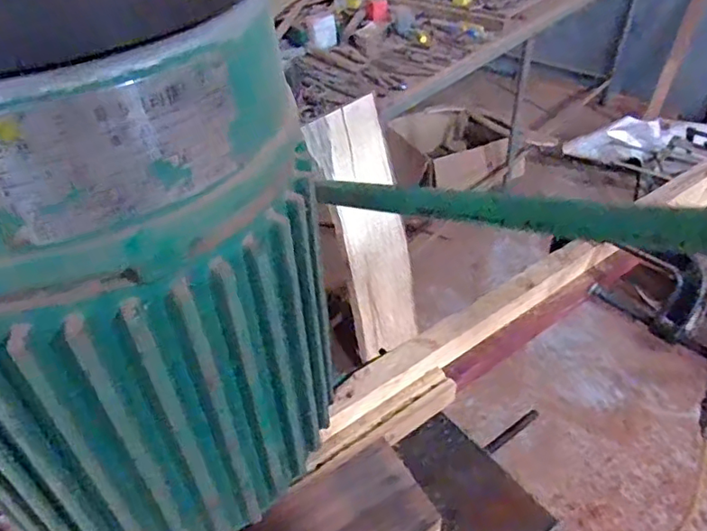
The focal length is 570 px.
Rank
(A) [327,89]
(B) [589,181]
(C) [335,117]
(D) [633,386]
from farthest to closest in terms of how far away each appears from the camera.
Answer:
(B) [589,181] > (D) [633,386] > (A) [327,89] > (C) [335,117]

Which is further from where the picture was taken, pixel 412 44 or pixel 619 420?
pixel 412 44

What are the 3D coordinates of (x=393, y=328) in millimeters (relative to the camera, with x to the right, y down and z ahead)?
(122, 189, 1702)

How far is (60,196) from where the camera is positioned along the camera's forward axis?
166 mm

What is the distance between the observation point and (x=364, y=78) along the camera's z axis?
158.7 cm

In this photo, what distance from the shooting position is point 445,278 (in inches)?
80.93

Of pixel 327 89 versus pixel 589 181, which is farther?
pixel 589 181

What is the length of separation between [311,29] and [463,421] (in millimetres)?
1286

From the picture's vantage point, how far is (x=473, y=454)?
1.901 feet

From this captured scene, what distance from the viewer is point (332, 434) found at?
0.547m

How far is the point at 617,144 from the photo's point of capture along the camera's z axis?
2507 mm

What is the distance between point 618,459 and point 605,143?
60.04 inches

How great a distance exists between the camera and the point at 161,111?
173 mm

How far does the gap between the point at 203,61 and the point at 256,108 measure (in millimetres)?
36

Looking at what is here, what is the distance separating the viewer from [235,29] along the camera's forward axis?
0.191 metres

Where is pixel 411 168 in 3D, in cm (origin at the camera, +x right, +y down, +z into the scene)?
(24.4, -40.5, 235.8)

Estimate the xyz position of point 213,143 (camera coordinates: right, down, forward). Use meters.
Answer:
(-0.047, -0.041, 0.191)

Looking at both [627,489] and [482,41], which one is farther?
[482,41]

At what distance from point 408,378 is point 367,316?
3.384 feet

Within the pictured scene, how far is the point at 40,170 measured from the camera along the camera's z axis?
0.525 feet

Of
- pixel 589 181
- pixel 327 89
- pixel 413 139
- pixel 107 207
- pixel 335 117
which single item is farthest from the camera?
pixel 413 139

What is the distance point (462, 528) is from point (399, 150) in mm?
1967

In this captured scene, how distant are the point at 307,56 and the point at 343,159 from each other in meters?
0.507
